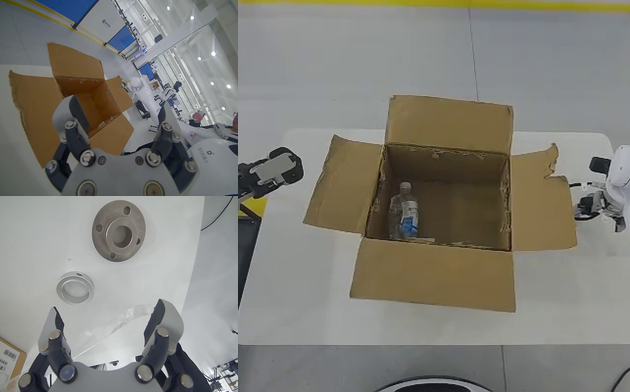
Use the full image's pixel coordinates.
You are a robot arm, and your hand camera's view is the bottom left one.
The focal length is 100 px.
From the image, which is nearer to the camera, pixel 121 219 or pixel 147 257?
pixel 121 219

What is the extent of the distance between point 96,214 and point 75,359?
0.346m

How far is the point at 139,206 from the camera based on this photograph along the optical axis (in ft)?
0.324

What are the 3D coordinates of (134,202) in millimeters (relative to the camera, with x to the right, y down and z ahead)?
(15, -87, 96)

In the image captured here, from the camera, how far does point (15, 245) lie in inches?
3.82

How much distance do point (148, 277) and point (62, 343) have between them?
0.131m

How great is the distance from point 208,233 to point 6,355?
3.897 feet

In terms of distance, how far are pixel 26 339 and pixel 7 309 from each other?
90 mm

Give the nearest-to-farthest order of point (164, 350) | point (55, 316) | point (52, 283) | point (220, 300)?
point (164, 350)
point (55, 316)
point (52, 283)
point (220, 300)

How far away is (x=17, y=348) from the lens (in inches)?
8.10

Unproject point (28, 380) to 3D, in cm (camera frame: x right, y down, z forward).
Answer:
(-5.7, 5.5, 5.4)

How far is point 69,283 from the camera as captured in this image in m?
0.135

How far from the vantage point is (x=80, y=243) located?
11.0 cm

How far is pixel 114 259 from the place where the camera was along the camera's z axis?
11.6 cm

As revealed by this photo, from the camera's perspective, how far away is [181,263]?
14.7cm

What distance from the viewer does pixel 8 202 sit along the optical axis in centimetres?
7.4

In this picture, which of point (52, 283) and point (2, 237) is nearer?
point (2, 237)
